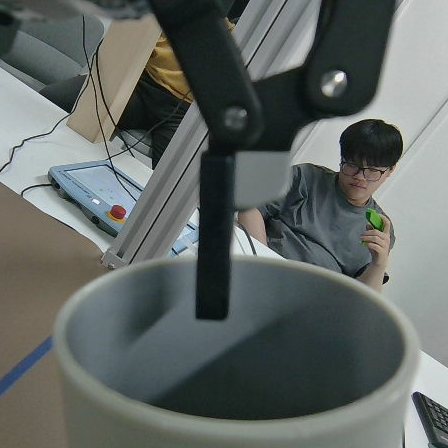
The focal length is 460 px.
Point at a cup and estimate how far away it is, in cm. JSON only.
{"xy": [289, 387], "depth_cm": 14.3}
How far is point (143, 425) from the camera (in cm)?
8.0
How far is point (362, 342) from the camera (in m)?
0.120
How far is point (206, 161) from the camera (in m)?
0.107
